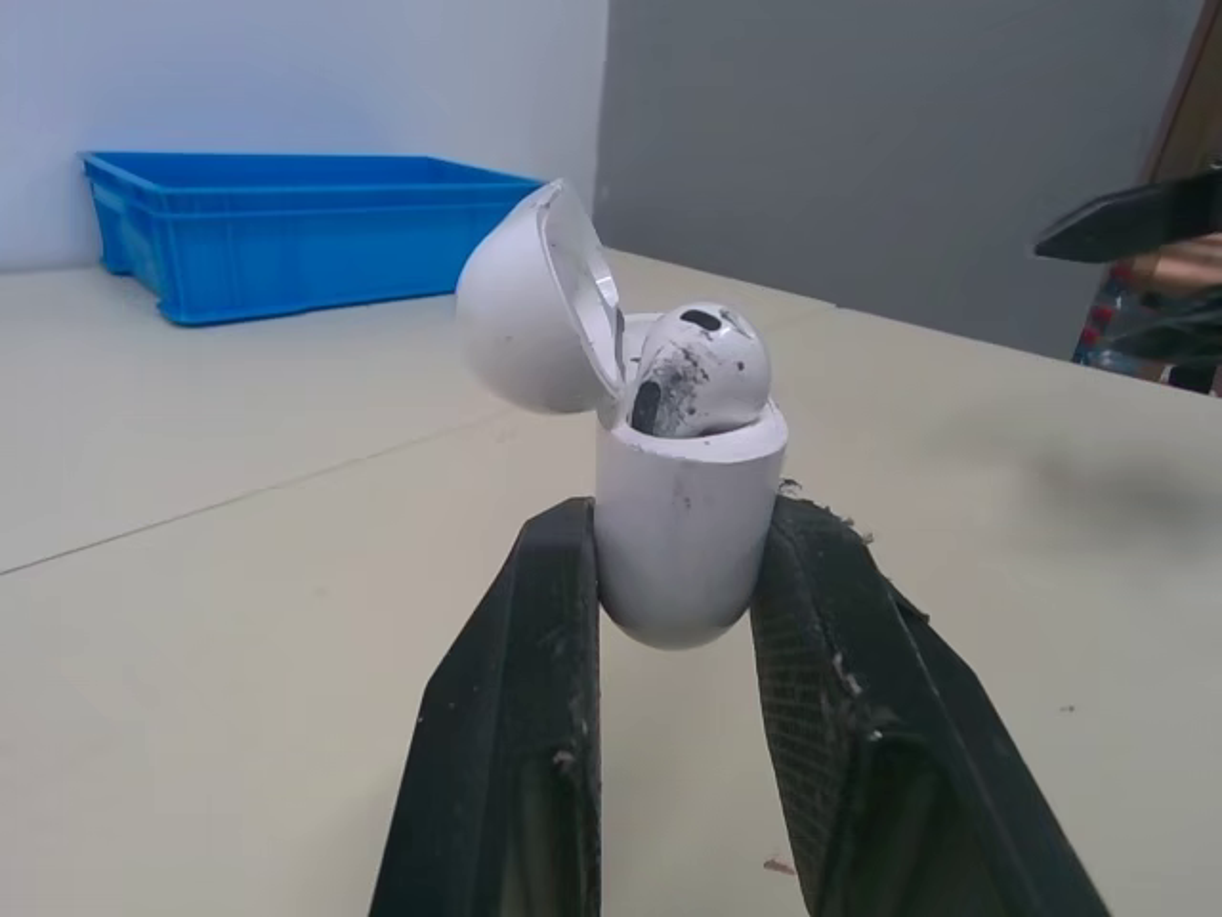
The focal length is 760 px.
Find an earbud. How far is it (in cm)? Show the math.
Location: (707, 367)
Opposite edges: (638, 371), (770, 371)
Size in the image = 770 − 638 = 132 px
True size ≈ 1.3 cm
Depth = focal length × true size / size in the image = 760 × 1.3 / 132 = 7.5 cm
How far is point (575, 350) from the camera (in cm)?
7.3
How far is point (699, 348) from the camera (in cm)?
7.5
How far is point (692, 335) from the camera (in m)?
0.076
